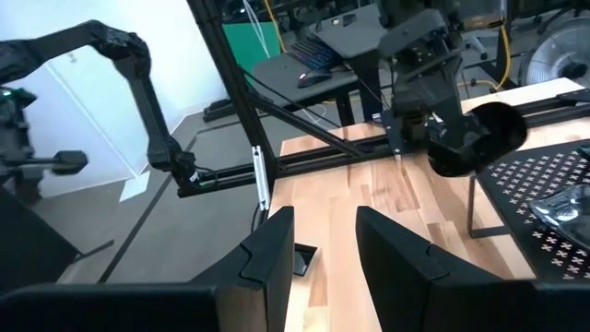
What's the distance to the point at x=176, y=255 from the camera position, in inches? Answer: 72.9 inches
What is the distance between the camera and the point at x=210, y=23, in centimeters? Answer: 56.0 centimeters
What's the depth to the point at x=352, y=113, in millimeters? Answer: 1156 millimeters
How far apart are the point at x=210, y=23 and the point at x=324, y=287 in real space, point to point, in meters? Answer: 0.518 meters
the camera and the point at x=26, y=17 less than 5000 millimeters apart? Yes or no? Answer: yes
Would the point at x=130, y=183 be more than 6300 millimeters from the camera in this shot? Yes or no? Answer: no
